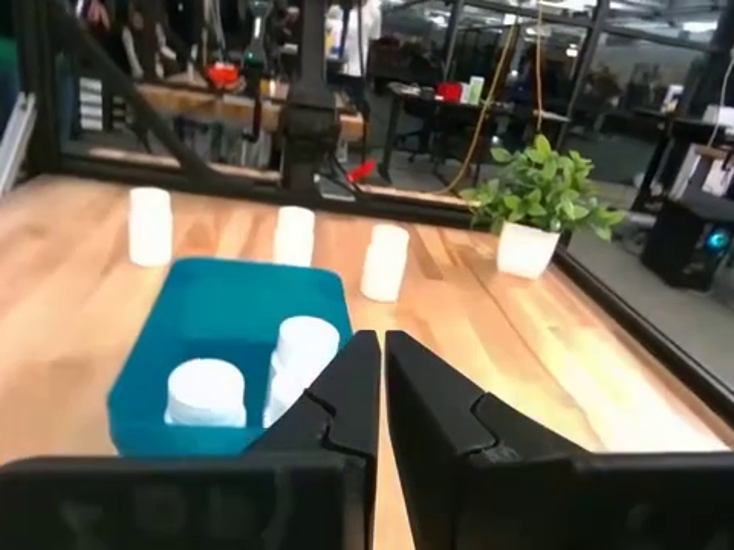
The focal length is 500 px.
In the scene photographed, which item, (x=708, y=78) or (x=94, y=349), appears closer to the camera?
(x=94, y=349)

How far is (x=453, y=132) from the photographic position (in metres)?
3.797

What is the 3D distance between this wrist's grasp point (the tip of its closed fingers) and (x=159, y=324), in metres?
0.245

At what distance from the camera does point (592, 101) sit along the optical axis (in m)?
3.859

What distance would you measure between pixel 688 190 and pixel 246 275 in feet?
12.521

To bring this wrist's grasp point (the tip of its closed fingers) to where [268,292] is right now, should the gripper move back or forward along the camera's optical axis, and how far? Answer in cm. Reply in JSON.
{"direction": "forward", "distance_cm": 27.2}

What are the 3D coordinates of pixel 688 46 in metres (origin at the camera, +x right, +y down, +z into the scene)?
(2.281, -1.622, 3.599)

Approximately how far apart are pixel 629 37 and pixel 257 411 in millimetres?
4313

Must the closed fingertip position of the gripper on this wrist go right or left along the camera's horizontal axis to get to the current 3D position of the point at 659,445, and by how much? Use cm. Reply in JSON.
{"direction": "right", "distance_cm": 21.0}

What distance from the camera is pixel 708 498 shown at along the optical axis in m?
0.037

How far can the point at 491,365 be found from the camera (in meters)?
0.430

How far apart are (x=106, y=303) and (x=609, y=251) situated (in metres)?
3.771

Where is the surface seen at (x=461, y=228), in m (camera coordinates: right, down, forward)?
(0.142, -0.071, 0.765)

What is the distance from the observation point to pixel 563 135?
3.972 m

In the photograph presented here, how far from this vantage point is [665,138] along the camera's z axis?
3.636 meters

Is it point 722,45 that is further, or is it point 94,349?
point 722,45

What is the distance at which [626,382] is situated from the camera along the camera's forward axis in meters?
0.445

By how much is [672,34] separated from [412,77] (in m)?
1.855

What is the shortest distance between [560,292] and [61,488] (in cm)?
62.5

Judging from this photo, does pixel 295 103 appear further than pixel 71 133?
No

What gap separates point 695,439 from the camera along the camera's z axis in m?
0.387

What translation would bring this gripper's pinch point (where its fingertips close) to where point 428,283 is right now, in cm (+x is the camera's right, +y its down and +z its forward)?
(6.3, -0.9, 45.4)

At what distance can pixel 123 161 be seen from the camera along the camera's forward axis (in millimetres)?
714

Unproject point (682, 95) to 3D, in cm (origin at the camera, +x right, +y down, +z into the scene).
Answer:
(227.7, -129.8, 366.4)

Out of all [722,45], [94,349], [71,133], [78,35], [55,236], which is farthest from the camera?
[722,45]

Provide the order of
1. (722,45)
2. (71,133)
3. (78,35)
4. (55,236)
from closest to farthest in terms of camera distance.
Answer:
1. (55,236)
2. (78,35)
3. (71,133)
4. (722,45)

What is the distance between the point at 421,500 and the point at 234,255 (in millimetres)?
495
